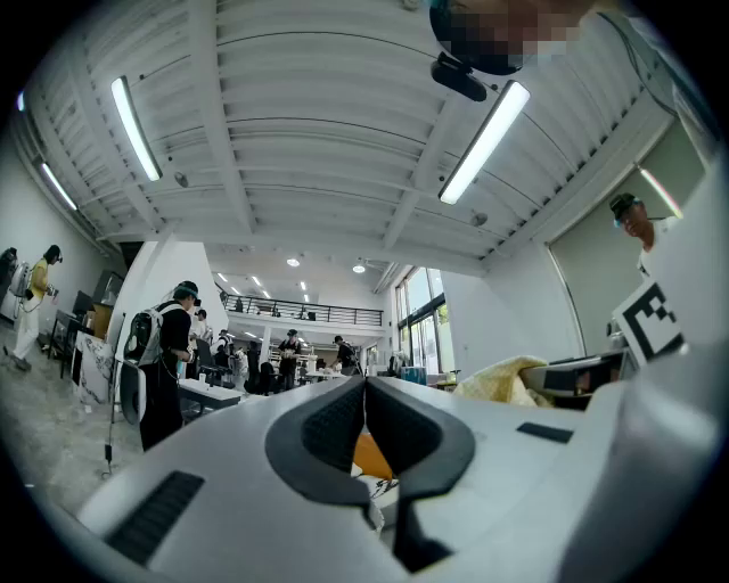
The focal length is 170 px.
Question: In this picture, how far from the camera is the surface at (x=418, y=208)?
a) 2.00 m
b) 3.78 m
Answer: a) 2.00 m

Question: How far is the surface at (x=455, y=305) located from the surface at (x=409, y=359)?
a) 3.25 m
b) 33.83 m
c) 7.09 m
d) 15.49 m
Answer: a) 3.25 m

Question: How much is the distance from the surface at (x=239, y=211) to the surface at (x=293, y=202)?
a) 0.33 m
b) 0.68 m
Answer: b) 0.68 m

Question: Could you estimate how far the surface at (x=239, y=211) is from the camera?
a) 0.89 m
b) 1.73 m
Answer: b) 1.73 m

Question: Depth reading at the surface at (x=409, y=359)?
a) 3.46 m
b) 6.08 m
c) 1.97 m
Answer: b) 6.08 m

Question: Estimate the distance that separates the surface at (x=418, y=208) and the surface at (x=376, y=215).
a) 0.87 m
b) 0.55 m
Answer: b) 0.55 m

